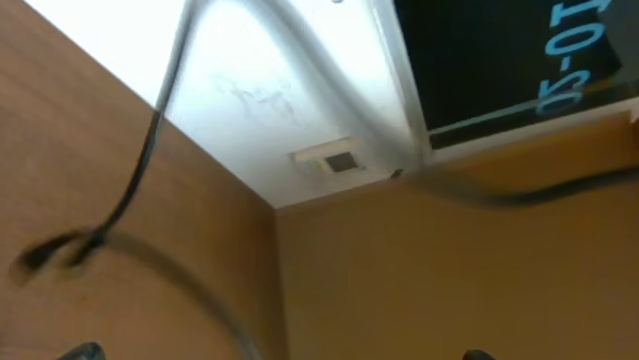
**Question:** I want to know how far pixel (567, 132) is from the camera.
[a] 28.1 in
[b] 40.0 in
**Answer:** b

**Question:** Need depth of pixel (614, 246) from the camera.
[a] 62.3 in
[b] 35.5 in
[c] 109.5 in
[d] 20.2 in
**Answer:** b

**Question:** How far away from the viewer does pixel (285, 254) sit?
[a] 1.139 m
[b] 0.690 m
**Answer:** a

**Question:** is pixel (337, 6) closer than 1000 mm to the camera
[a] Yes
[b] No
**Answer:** a

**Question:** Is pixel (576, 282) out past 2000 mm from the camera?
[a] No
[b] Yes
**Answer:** a

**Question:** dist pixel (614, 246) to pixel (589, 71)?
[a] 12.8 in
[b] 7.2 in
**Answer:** a

